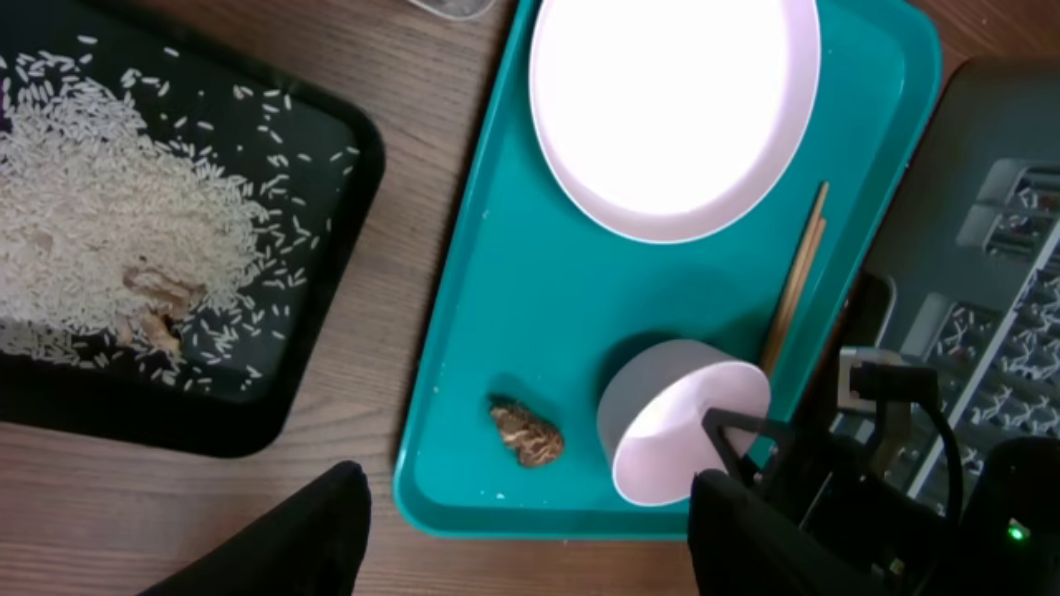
Moving the black tray at (219, 421) over to the brown food scrap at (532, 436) requires a horizontal shift in the frame to the right.
Horizontal move in the image needed to bring the teal tray at (560, 295) to the black tray at (219, 421): left.
To reach the round white plate at (674, 80), the black tray at (219, 421) would have to move horizontally in the image, toward the right.
The vertical direction in the picture that takes the teal tray at (560, 295) to the black tray at (219, 421) is down.
The answer for where the black tray at (219, 421) is vertically in the image relative to the round white plate at (674, 80) is down.
